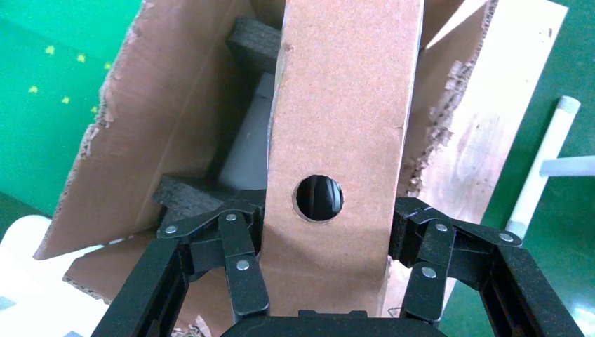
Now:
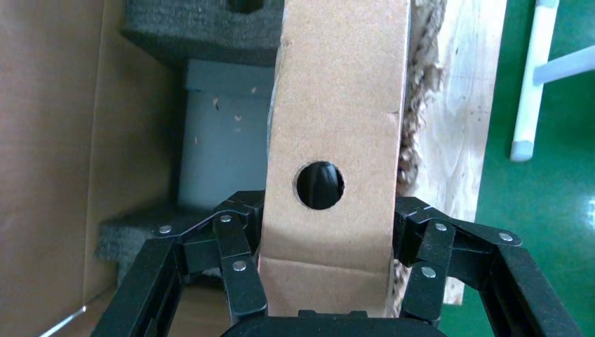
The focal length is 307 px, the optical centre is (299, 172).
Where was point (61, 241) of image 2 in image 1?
[140, 178]
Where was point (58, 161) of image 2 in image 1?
[160, 119]
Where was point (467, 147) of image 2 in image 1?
[466, 212]
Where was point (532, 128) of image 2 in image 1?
[529, 213]
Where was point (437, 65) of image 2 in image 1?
[449, 129]
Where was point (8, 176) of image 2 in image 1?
[135, 119]
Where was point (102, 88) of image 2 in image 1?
[201, 76]
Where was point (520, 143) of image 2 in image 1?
[515, 223]
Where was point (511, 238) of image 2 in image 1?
on the gripper
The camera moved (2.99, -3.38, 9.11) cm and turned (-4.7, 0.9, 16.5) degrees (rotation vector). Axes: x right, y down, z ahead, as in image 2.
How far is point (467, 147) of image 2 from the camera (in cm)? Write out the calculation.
In image 1: (466, 212)
Lens distortion: small
Corrected for the turn = (466, 212) rotated by (4.7, -0.9, -16.5) degrees = (461, 139)
Disparity in y = 139 - 147 = -8 px, too small to triangulate
Estimated depth ≈ 91.9 cm
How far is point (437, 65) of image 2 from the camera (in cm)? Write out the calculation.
In image 1: (449, 129)
Lens distortion: small
Corrected for the turn = (449, 129) rotated by (4.7, -0.9, -16.5) degrees = (424, 63)
Disparity in x = 424 - 437 = -13 px
Pixels from centre = 424 - 299 = 125 px
Depth = (focal length × move right - pixels from centre × move ahead) / disparity = (307 × 2.99 - 125 × 9.11) / (-13) = (917.93 - 1138.75) / (-13) = -220.82 / (-13) = 17.0 cm
